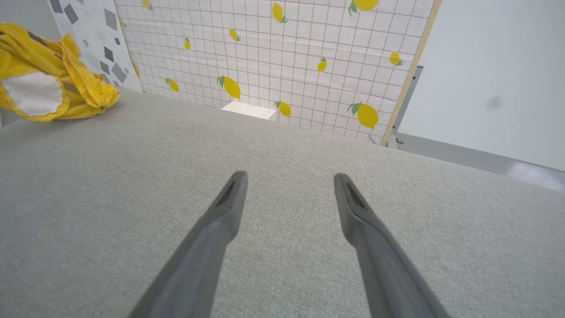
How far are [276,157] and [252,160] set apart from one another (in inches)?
1.36

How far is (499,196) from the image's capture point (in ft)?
0.93

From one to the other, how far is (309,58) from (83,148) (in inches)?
28.03

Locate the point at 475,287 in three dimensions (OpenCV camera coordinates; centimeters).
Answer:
(16.5, 11.0, 17.8)

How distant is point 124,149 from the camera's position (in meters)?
0.30

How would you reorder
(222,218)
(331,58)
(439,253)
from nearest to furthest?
(222,218)
(439,253)
(331,58)

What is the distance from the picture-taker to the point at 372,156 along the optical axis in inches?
13.29

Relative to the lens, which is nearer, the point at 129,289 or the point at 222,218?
the point at 222,218

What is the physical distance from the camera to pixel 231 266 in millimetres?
184

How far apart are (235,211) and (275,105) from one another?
899 mm

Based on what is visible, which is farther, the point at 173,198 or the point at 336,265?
the point at 173,198

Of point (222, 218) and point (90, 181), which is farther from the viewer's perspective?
point (90, 181)

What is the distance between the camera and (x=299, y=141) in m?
0.35

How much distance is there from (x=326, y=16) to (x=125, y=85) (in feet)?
3.74

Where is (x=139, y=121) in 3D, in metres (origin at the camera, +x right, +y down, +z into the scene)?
(-0.247, -0.065, 0.370)

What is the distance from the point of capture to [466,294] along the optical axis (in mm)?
174

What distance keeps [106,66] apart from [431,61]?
62.22 inches

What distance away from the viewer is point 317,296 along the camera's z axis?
16.9 centimetres

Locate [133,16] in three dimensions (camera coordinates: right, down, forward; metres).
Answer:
(-0.657, -0.630, 0.926)

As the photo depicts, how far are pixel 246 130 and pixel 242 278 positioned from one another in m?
0.24

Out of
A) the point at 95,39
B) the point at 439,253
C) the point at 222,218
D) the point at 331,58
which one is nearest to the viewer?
the point at 222,218

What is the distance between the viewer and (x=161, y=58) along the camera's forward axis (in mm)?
1006

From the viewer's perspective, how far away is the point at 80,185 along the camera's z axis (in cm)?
24.4
